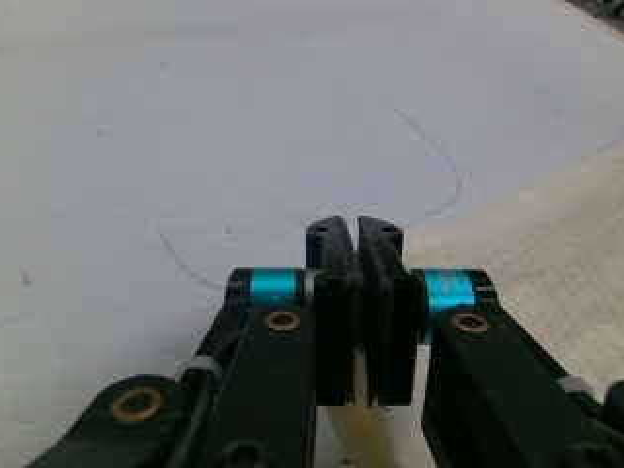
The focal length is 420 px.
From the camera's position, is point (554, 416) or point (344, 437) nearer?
point (554, 416)

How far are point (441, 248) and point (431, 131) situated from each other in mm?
85

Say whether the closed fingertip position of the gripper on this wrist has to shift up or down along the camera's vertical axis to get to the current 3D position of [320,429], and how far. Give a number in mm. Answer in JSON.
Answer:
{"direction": "down", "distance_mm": 39}

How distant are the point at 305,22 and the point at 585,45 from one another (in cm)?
27.2

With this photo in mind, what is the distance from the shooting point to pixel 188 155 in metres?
0.18

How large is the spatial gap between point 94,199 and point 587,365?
7.57 inches

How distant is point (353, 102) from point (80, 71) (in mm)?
138

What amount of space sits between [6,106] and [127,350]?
0.408ft

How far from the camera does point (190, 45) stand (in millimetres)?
234

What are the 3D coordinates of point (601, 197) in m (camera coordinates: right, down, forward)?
(0.158, -0.020, 0.230)

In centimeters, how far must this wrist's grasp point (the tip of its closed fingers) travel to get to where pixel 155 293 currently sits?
6.5

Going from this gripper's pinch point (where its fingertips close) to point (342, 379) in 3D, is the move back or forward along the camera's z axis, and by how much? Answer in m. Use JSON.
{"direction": "back", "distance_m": 0.032}

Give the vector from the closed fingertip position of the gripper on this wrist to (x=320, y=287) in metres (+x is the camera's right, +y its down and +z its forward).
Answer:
(-0.007, 0.002, -0.035)

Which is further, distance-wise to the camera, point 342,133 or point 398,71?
point 398,71

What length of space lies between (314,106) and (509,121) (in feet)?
0.41

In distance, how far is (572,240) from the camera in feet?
0.66

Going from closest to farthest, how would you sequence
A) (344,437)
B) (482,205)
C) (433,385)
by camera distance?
(433,385) → (344,437) → (482,205)

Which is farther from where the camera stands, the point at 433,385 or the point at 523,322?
the point at 523,322

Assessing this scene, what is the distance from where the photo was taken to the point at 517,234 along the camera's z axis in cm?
19.5

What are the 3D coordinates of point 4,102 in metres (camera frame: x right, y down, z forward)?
(-0.129, -0.055, 0.175)

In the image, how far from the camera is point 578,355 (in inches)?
6.25

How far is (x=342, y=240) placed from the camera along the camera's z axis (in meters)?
0.10

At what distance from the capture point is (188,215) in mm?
159

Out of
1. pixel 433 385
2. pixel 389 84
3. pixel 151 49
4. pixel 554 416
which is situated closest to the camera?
pixel 554 416

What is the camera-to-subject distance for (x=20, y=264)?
0.13m

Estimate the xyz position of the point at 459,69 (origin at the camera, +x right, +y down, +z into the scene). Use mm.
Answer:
(101, -113, 291)

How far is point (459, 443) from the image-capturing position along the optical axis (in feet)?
0.23
